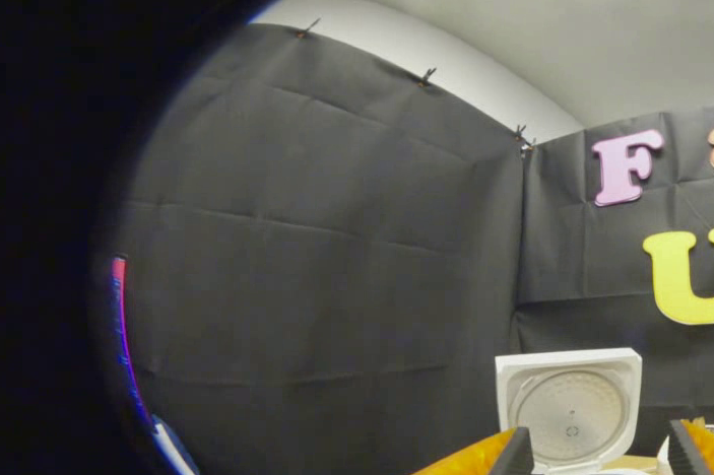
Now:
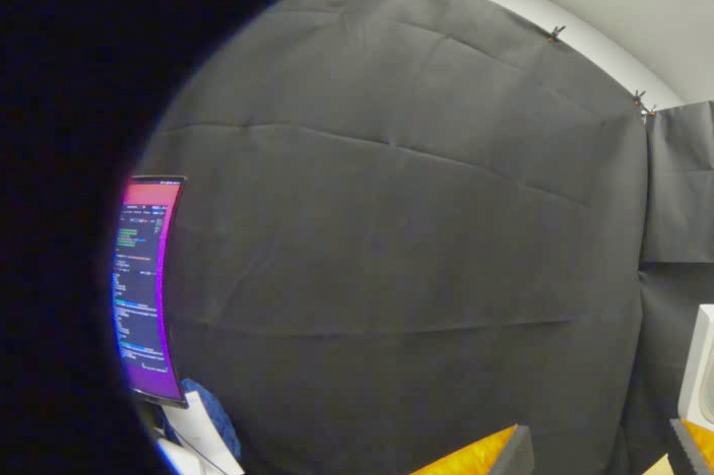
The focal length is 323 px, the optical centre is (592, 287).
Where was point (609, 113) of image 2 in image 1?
[482, 154]
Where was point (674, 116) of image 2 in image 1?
[550, 149]
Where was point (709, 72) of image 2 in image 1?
[609, 97]
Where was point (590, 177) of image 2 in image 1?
[454, 223]
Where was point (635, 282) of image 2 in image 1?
[511, 323]
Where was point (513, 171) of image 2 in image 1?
[371, 228]
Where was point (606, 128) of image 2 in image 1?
[478, 171]
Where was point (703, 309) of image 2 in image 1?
[497, 361]
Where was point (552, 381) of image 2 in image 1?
[431, 423]
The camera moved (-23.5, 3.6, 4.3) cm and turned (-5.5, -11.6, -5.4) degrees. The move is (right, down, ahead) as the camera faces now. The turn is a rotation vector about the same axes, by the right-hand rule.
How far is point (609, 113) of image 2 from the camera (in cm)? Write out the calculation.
Match in image 1: (482, 154)
Lens distortion: too large to triangulate
Depth: about 115.4 cm
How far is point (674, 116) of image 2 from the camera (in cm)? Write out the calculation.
Match in image 1: (550, 149)
Lens distortion: too large to triangulate
Depth: about 131.2 cm
